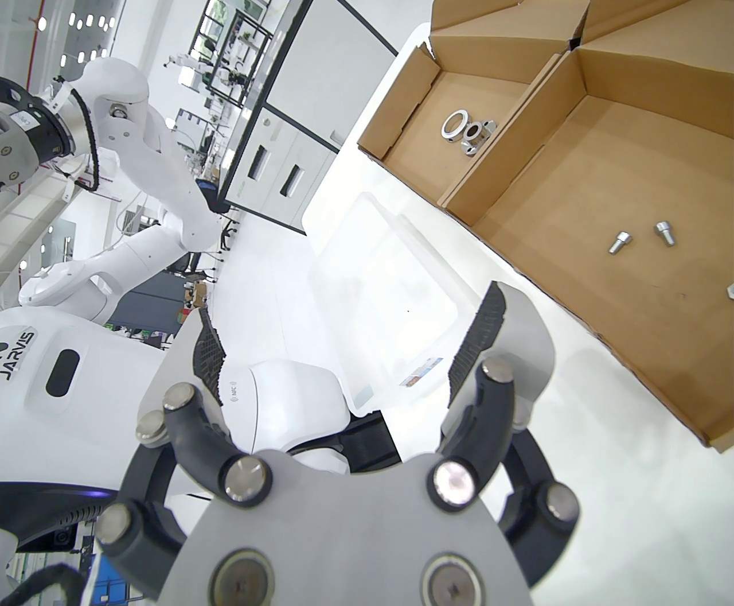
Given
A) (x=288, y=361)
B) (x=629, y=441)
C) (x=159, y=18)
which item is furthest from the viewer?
(x=159, y=18)

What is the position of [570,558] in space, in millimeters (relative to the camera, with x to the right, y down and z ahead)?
(199, 237, 213)

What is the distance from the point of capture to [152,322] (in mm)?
4387

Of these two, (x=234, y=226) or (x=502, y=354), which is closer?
(x=502, y=354)

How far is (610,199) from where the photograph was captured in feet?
0.845

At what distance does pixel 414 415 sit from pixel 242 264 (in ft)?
13.978

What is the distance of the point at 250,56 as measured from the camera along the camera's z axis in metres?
3.225

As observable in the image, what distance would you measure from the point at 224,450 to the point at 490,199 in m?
0.400

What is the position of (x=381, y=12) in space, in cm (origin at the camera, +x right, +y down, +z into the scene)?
(31.3, -260.4, 239.6)

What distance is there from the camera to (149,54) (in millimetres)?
4809

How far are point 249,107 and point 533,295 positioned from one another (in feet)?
3.398

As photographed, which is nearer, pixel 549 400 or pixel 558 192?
pixel 549 400

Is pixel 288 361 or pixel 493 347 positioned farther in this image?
pixel 288 361

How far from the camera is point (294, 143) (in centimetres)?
95.1

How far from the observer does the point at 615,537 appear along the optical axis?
19.4 centimetres

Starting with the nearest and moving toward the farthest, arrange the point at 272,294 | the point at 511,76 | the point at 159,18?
the point at 511,76 < the point at 272,294 < the point at 159,18

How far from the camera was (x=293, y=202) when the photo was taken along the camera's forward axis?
3.608 feet

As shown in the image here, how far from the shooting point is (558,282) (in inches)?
11.05

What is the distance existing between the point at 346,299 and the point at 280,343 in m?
2.216

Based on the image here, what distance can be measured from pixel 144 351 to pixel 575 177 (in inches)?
25.14

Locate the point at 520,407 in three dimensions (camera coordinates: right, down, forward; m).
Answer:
(0.050, 0.034, 0.077)

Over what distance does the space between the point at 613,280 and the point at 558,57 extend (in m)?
0.250

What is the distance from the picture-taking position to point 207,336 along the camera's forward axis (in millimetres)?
104
